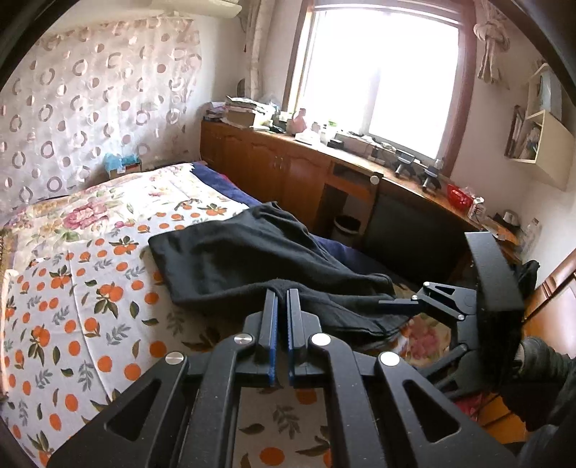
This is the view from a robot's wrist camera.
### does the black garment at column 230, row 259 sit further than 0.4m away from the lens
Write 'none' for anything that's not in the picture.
Nope.

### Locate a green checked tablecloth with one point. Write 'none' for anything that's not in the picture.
none

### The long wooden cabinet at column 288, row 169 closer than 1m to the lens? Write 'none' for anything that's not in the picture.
Nope.

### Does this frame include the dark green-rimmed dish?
Nope.

